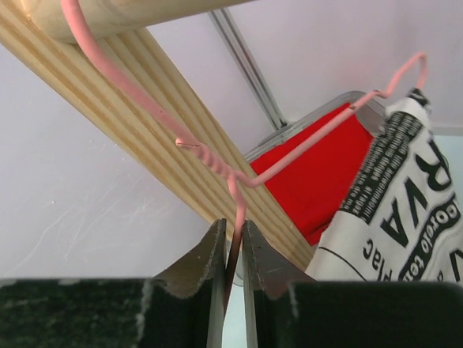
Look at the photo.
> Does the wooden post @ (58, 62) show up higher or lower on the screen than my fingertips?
Higher.
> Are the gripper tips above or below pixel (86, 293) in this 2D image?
Above.
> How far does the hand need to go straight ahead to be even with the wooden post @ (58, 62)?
1.0 inches.
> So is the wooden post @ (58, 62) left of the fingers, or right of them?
Left.
